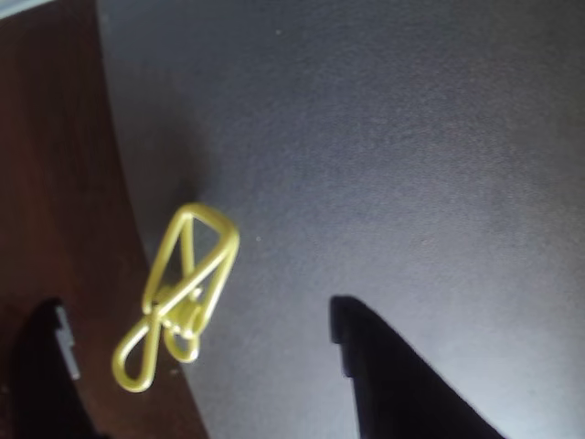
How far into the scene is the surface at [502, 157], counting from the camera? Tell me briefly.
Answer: Maybe 9.9cm.
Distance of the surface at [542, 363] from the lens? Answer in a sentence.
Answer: It's 12.5cm away.
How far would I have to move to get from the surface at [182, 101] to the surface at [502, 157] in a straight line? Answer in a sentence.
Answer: The distance is about 10.5cm.
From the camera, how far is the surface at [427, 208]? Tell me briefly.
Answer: Roughly 10.9cm from the viewpoint.
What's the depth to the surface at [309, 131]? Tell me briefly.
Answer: 10.6cm from the camera.
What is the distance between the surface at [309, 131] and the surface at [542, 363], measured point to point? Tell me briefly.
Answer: approx 12.9cm
